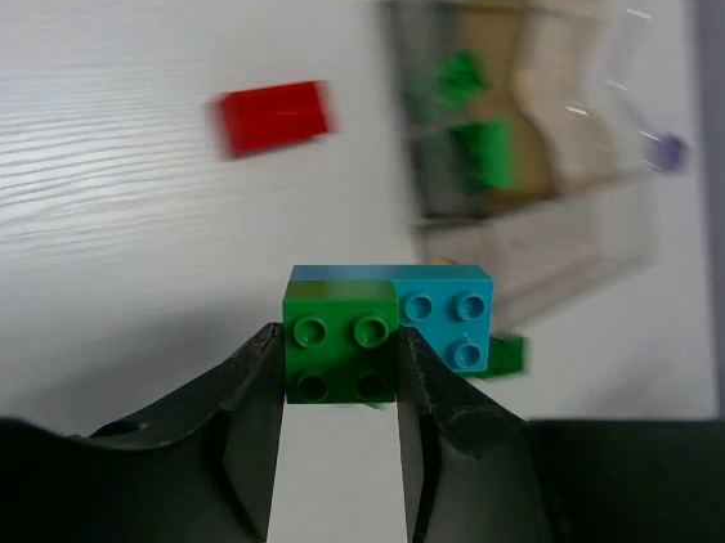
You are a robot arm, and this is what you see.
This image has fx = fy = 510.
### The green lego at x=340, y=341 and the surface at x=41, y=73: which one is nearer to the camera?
The green lego at x=340, y=341

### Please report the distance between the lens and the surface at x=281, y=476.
Around 31.0cm

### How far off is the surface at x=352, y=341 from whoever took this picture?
Around 13.7cm

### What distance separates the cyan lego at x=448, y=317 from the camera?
Around 15.9cm

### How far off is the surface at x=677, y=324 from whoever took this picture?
Around 63.5cm

